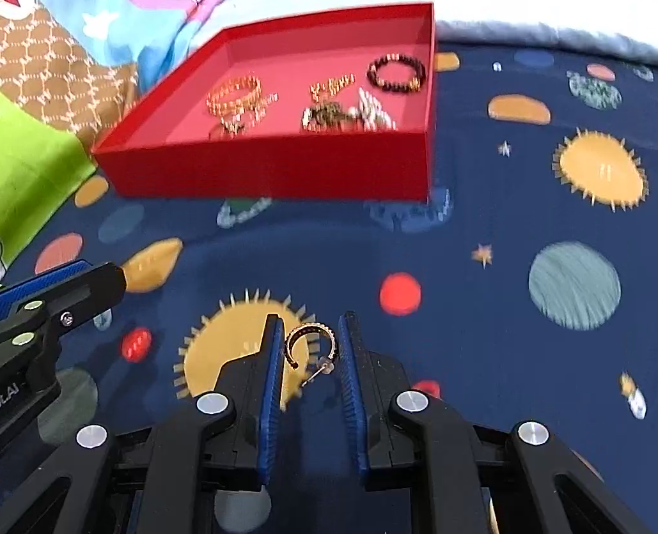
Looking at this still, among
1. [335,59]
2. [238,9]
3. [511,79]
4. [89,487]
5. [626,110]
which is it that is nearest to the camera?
[89,487]

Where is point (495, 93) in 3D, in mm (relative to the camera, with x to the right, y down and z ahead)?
(136, -136, 277)

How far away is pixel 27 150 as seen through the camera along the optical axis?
10.99 inches

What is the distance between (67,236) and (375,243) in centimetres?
24.5

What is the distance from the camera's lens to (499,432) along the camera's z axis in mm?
75

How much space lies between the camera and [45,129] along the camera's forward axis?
0.30 meters

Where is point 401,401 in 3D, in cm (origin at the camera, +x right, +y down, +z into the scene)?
(1.6, 2.9, 8.1)

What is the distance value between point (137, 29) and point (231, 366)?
49.8 centimetres

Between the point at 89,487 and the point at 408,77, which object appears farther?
the point at 408,77

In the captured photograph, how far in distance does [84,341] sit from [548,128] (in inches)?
13.21

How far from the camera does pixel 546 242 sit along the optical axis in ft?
0.60

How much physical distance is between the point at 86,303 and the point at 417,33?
37.5 cm

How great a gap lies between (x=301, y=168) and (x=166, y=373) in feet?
0.43

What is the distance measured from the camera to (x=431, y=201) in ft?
0.71

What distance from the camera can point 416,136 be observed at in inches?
7.20

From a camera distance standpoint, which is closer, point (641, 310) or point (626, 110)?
point (641, 310)

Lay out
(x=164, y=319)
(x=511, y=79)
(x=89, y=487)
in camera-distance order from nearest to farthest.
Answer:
(x=89, y=487)
(x=164, y=319)
(x=511, y=79)

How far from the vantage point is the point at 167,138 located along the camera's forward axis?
33.0 centimetres

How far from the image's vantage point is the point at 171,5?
44.4 cm

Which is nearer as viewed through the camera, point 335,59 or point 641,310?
point 641,310

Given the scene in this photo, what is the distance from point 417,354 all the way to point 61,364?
0.655ft

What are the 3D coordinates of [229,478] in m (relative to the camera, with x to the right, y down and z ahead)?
(-0.019, 0.042, 0.068)

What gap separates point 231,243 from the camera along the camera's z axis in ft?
0.75
